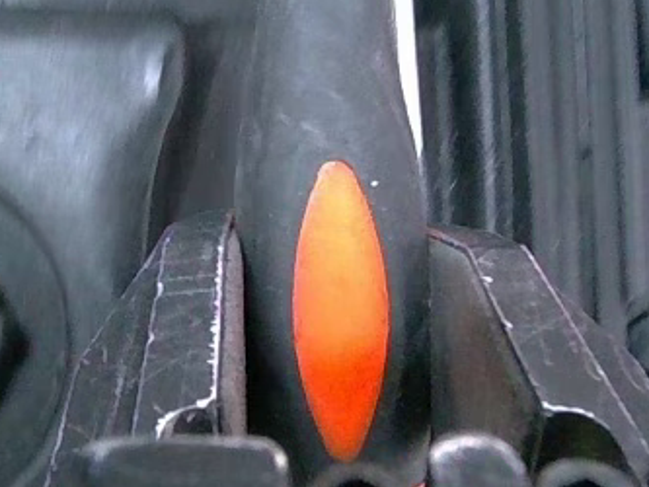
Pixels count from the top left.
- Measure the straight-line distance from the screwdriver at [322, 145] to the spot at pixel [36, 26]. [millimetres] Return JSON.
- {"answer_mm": 58}
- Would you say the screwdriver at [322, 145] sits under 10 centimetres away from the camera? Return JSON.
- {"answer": true}
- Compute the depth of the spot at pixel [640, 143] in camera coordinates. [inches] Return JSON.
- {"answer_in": 5}
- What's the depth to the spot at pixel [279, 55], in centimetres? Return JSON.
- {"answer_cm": 8}
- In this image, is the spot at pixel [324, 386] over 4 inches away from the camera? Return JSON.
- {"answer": false}
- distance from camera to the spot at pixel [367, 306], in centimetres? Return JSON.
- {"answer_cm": 8}
